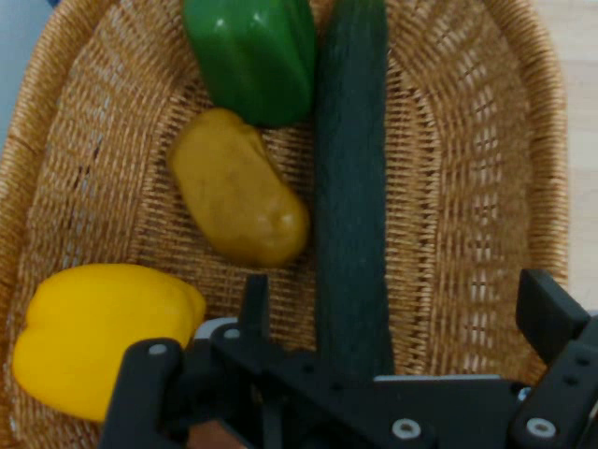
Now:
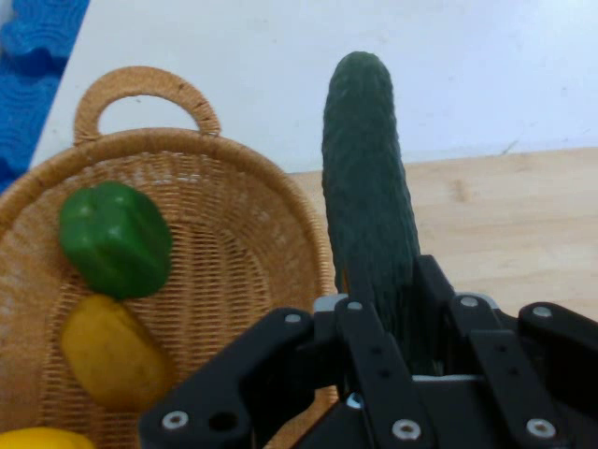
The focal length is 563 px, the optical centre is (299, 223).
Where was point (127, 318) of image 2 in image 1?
[261, 146]
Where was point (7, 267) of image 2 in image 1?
[109, 58]
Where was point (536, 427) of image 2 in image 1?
on the gripper
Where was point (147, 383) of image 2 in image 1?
[279, 235]
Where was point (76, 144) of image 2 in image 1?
out of view
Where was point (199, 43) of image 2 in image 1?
out of view
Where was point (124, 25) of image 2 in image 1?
out of view
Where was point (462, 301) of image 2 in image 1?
out of view
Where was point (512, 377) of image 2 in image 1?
on the gripper
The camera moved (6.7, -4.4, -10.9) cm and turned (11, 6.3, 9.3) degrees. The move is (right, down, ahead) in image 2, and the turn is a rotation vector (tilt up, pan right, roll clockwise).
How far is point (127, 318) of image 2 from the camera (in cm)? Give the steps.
Match in image 1: (261, 146)
Lens distortion: small
With the camera's turn undone = (261, 146) rotated by (-11, -6.3, -9.3) degrees = (195, 266)
Shift in x = 195 − 127 = 68 px
Pixels from centre = 195 − 299 = -104 px
Depth = (focal length × move right − pixels from centre × move ahead) / shift = (563 × 6.7 − (-104) × (-10.9)) / 68 = (3772.1 − 1133.6) / 68 = 2638.5 / 68 = 38.8 cm
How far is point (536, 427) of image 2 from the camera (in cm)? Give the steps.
Match in image 1: it moves with the camera, so can't triangulate
Depth ≈ 9.5 cm
